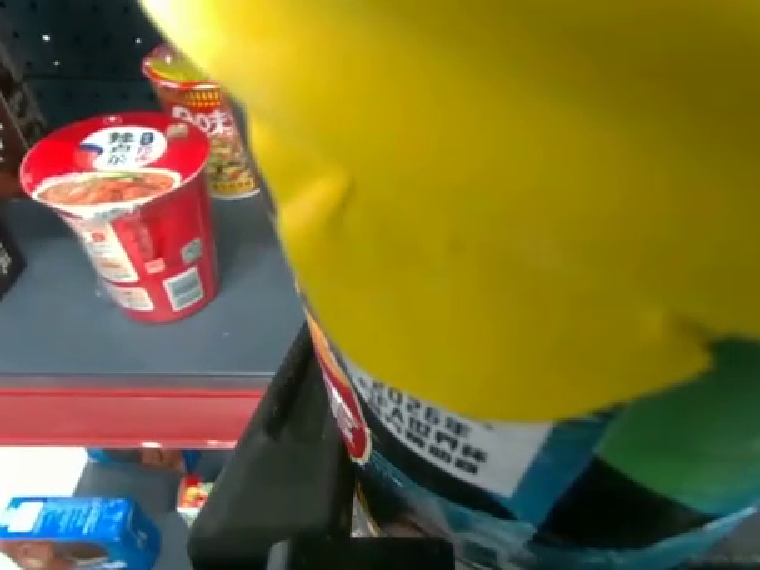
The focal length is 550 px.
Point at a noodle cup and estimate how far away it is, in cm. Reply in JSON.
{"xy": [114, 169], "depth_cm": 29.4}
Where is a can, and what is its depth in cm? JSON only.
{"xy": [192, 97], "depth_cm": 38.2}
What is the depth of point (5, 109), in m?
0.382
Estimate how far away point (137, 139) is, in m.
0.315
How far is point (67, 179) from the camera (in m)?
0.285
